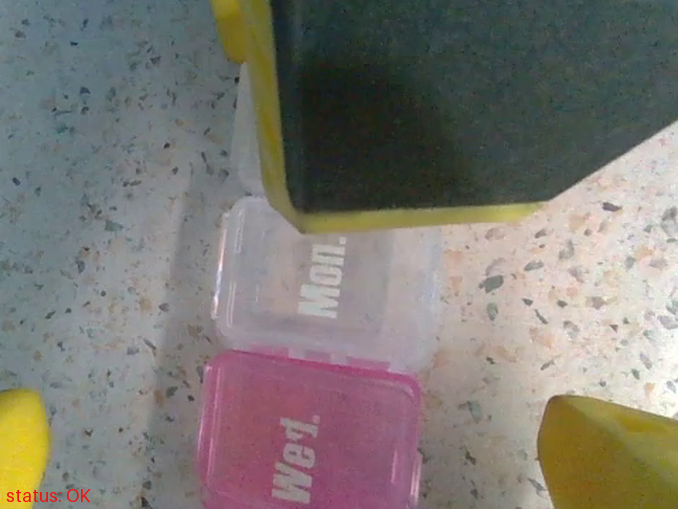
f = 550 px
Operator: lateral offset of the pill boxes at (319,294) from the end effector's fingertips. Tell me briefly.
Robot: Something like 6 mm to the right.
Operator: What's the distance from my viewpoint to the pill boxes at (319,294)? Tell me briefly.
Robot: Depth: 120 mm.
